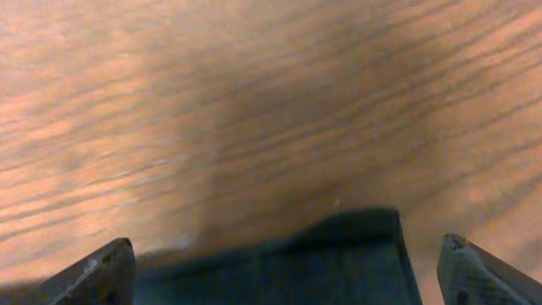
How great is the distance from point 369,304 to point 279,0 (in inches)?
5.02

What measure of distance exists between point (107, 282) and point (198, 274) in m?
0.05

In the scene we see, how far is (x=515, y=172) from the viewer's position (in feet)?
0.44

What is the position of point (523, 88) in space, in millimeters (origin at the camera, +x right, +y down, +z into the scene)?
(102, -26, 141)

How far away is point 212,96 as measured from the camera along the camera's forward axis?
15.0 cm

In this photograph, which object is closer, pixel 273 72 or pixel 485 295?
pixel 485 295

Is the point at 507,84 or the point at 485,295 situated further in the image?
the point at 507,84

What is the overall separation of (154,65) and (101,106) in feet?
0.09

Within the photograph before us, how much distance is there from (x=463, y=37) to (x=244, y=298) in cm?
13.6

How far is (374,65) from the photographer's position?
0.483 ft

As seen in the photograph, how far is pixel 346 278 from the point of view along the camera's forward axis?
0.13 m

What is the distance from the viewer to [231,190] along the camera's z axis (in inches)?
5.60

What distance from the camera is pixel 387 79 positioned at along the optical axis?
146mm

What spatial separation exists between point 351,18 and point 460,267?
10.9 cm

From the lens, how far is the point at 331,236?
0.14m

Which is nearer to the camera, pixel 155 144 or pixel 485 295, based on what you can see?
pixel 485 295

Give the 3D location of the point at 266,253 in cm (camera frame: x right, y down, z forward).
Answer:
(-0.2, 3.7, 13.7)

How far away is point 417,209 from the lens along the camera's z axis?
0.14m

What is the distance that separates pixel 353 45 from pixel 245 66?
1.83 inches

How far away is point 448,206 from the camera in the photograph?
135 mm

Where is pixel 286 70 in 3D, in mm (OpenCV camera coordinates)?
(7, -34, 150)
